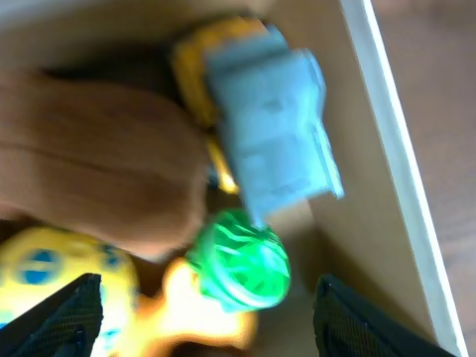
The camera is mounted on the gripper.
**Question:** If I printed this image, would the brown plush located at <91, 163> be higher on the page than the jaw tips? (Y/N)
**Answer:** Y

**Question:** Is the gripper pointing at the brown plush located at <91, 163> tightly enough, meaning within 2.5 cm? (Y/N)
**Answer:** N

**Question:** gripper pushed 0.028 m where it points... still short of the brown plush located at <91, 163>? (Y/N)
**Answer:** Y

